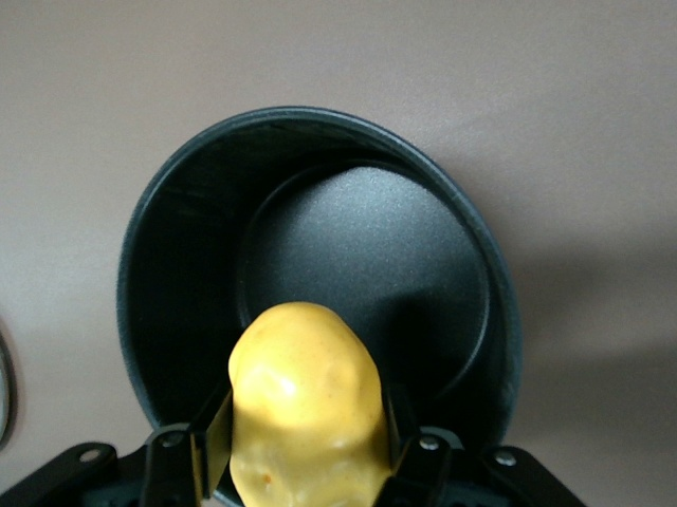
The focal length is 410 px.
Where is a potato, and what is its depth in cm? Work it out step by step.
Location: (303, 407)
Edge pixels: (232, 404), (383, 404)
Apparent size = 383 − 232 = 151 px
Real size ≈ 5.1 cm
Depth = focal length × real size ÷ apparent size = 410 × 5.1 ÷ 151 = 13.8 cm
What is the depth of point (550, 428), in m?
0.21
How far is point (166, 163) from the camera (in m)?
0.17
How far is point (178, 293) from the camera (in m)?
0.21
